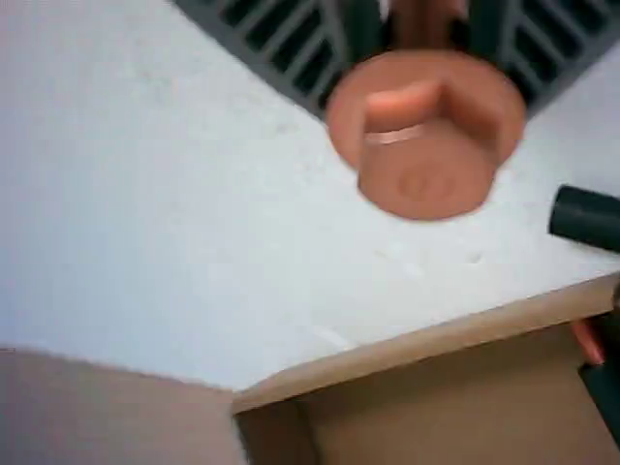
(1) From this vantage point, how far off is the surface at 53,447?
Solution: Somewhere near 24.2 cm.
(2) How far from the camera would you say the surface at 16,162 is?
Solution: I'd estimate 25.8 cm.
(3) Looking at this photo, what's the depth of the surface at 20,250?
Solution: Roughly 25.3 cm from the viewpoint.
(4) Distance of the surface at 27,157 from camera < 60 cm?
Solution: Yep.
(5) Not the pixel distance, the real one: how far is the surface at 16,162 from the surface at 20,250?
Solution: approx 5.2 cm
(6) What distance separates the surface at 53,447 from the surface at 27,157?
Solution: The distance is about 16.4 cm.
